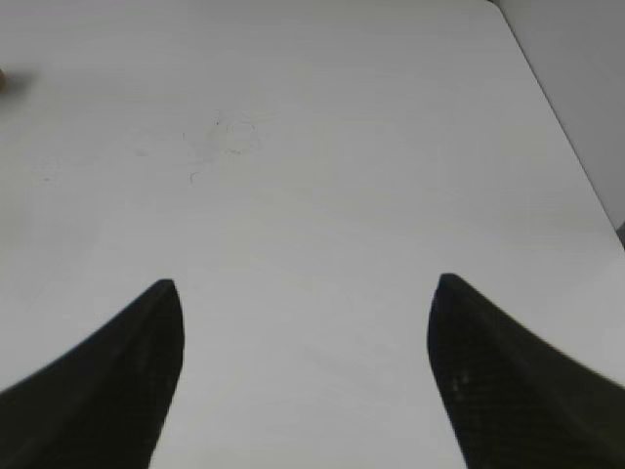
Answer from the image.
Q1. Along the viewing direction, how far away is the point at (588, 120), in millimeters?
A1. 449 millimeters

Q2. From the camera, how far is the point at (383, 390), in millimeters?
A2. 318 millimeters

Q3. Distance of the point at (460, 206) relative to the point at (588, 120), in millimeters?
A3. 154 millimeters

Q4. From where this photo was taken, how far away is the point at (336, 234), in millimeters?
A4. 392 millimeters

